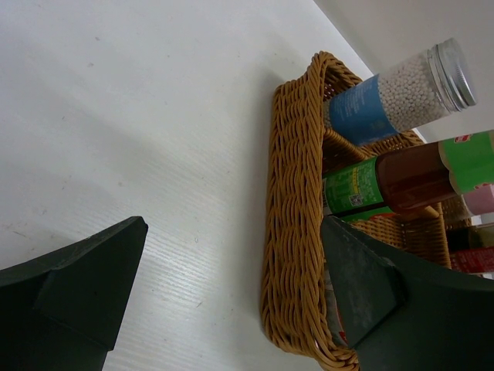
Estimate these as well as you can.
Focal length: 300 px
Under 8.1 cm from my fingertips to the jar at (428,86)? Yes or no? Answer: No.
